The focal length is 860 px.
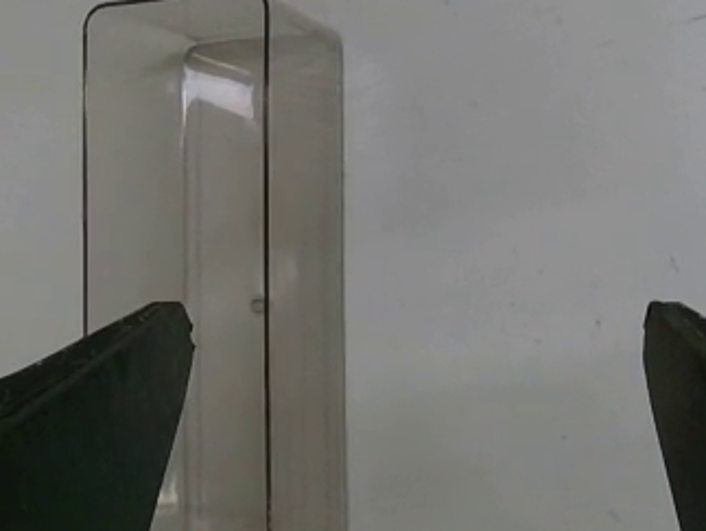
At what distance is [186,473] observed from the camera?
37.6 cm

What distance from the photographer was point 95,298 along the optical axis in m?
0.324

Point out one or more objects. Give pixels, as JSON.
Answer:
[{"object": "clear plastic box", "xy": [210, 326]}]

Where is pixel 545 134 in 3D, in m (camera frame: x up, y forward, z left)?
(0.048, 0.308, -0.071)

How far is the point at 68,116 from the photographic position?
0.401 meters

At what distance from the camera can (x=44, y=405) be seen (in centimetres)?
10.3

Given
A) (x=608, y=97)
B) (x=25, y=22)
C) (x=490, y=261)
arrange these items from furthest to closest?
1. (x=25, y=22)
2. (x=490, y=261)
3. (x=608, y=97)

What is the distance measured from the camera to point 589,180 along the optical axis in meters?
0.301

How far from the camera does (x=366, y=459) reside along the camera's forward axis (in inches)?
13.46

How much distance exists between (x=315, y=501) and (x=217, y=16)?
0.191 m

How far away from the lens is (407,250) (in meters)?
0.332

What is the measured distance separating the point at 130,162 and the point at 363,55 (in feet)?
0.331

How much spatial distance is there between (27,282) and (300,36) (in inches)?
7.51

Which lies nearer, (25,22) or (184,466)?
(184,466)

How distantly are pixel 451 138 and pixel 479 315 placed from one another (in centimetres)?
6.8

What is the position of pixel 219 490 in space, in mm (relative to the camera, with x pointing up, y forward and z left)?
(-94, 370, 55)

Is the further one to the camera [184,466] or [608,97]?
[184,466]

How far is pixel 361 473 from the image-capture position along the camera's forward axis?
1.125 feet
